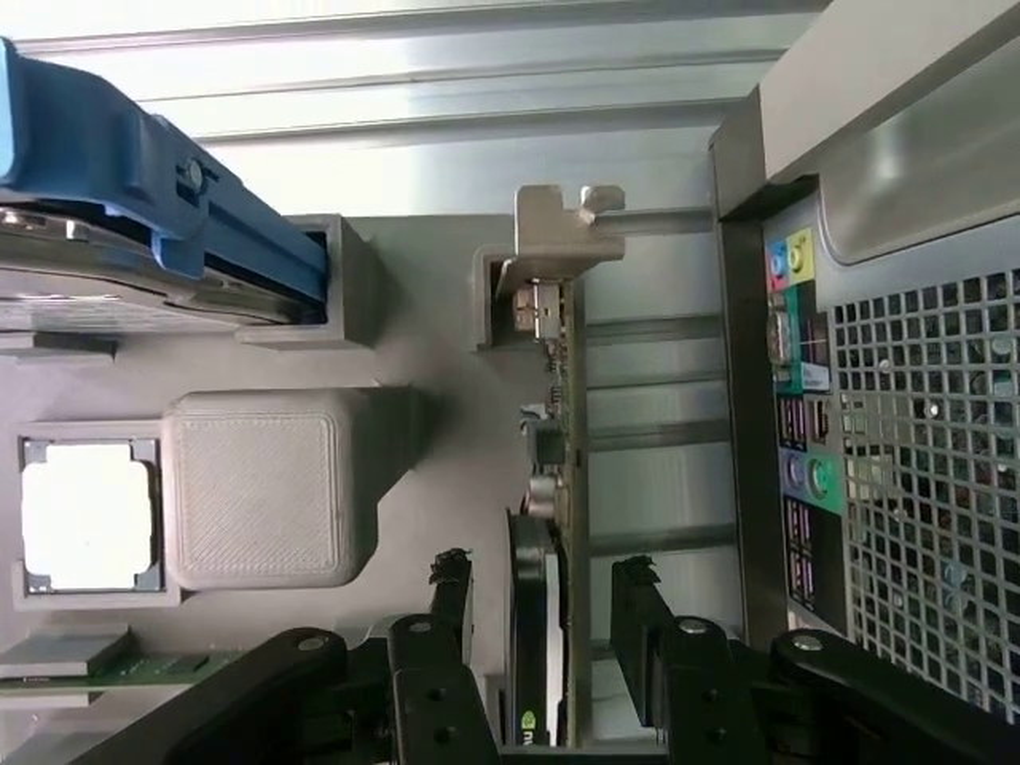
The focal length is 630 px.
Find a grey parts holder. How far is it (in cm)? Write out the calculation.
Position in the image: (278, 477)
Edge pixels: (290, 391), (295, 587)
Size in the image = √((295 - 290)² + (587 - 391)²) = 196 px
Actual size ≈ 2.8 cm
Depth = focal length × actual size / size in the image = 630 × 2.8 / 196 = 9.0 cm
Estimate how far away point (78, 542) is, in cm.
21.2
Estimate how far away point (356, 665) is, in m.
0.10
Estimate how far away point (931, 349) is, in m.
0.14
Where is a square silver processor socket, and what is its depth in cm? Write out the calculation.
Position in the image: (90, 474)
Edge pixels: (92, 422), (97, 607)
Size in the image = √((97 - 92)² + (607 - 422)²) = 185 px
Actual size ≈ 6.4 cm
Depth = focal length × actual size / size in the image = 630 × 6.4 / 185 = 21.8 cm
